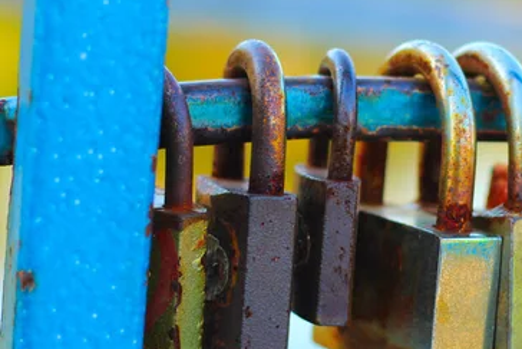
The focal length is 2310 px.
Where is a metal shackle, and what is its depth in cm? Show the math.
Position in the image: (451, 125)
Edges: (425, 40), (469, 230)
Span in the image = √((469 - 425)² + (230 - 40)²) = 195 px
Actual span ≈ 4.7 cm
Distance = focal length · actual span / span in the image = 2310 · 4.7 / 195 = 55.7 cm
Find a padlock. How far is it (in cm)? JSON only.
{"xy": [423, 256], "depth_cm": 55.4}
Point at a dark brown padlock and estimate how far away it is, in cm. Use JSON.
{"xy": [250, 230], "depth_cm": 52.8}
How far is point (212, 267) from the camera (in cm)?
53.5
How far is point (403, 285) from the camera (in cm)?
56.4
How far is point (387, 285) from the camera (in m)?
0.572
